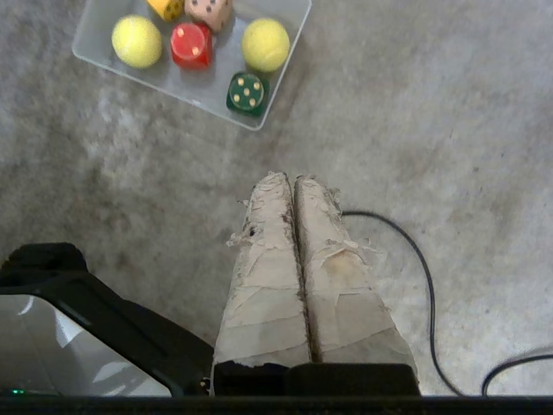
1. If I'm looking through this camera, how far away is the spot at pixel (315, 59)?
That's 53.1 cm.
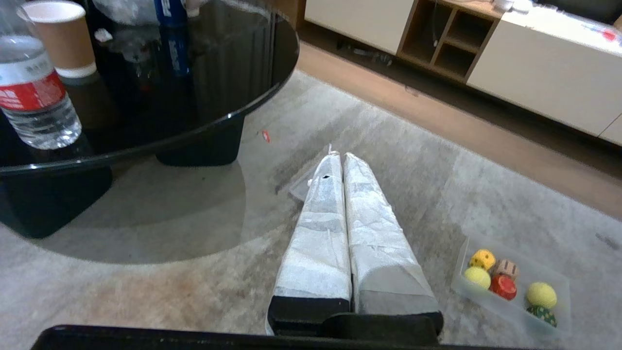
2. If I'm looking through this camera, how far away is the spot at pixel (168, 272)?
That's 74.9 cm.
